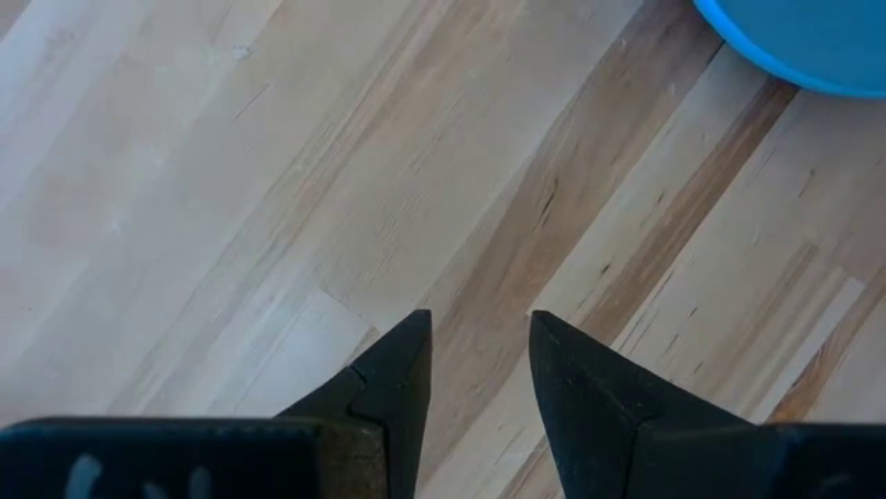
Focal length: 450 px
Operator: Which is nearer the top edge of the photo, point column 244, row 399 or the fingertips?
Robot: The fingertips
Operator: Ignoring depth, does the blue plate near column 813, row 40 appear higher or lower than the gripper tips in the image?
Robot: Higher
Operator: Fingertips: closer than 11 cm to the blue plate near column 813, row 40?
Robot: No
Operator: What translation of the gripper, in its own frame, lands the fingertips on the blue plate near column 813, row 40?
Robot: Right by 15.9 cm / up by 7.8 cm / forward by 13.0 cm
